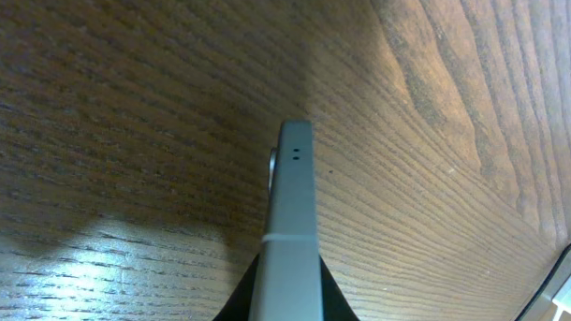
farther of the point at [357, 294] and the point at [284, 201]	the point at [357, 294]
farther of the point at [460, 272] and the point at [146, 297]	the point at [460, 272]
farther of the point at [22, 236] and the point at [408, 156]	the point at [408, 156]
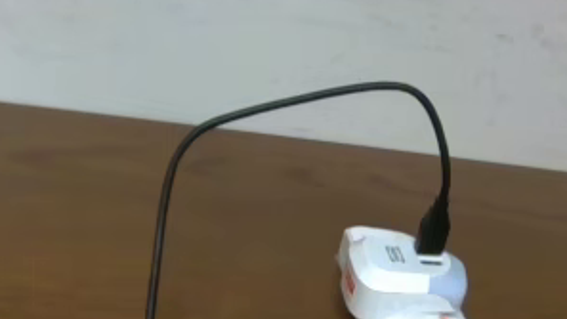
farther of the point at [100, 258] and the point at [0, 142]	the point at [0, 142]
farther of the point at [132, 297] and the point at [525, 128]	the point at [525, 128]
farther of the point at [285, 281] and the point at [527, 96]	the point at [527, 96]
